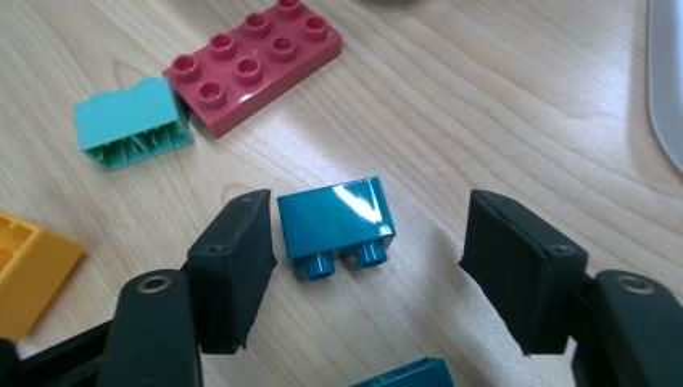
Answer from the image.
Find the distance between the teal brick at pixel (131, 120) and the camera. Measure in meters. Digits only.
0.113
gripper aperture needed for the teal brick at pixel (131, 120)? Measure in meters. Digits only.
0.033
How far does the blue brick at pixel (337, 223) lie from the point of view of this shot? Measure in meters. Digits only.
0.100
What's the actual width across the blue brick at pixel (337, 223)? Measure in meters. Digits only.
0.027
